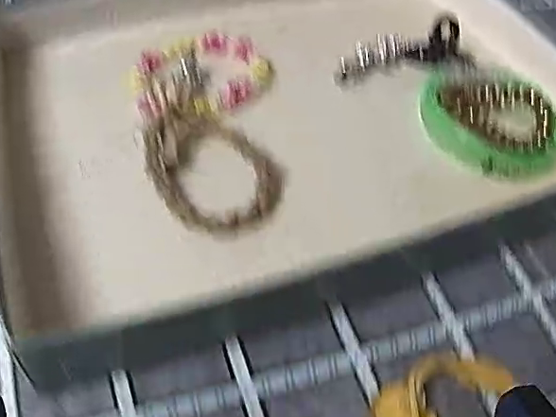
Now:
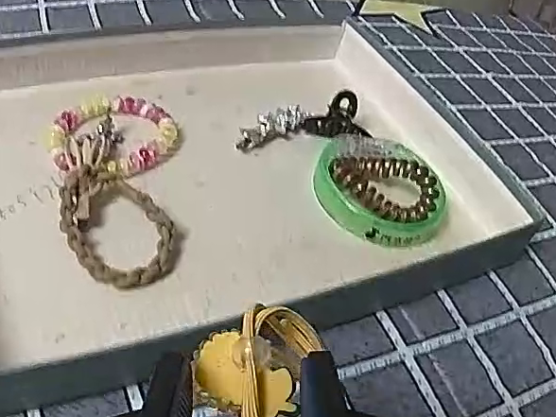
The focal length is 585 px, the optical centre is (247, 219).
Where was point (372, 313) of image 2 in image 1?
[494, 251]
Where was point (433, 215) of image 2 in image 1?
[551, 145]
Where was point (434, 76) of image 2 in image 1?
[533, 5]
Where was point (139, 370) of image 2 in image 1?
[239, 320]
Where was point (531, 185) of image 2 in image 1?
out of view
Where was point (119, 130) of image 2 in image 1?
[205, 69]
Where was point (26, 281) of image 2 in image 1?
[110, 233]
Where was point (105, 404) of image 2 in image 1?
[202, 363]
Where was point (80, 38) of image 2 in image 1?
out of view
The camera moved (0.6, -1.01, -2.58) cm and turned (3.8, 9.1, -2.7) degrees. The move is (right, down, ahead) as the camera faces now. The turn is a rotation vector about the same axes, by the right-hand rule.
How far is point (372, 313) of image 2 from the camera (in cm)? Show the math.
Match in image 1: (494, 251)
Lens distortion: too large to triangulate
Depth ≈ 26.0 cm
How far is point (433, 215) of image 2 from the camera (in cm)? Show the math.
Match in image 1: (551, 145)
Lens distortion: too large to triangulate
Depth ≈ 29.8 cm
